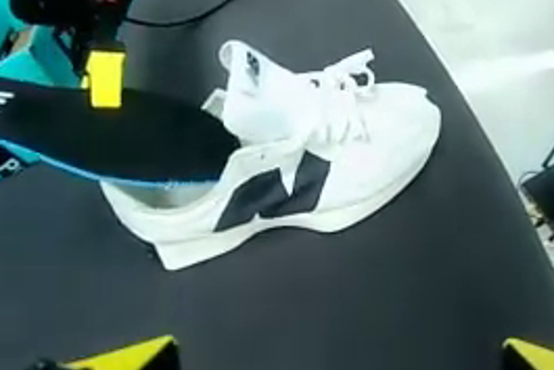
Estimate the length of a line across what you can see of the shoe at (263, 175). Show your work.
Real size: about 25.5 cm
Opposite edges: (181, 269), (372, 52)
Apparent size = sqrt((372 - 181)^2 + (269 - 52)^2) = 289 px
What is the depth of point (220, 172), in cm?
31.1
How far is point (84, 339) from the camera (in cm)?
36.4
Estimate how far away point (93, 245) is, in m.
0.416
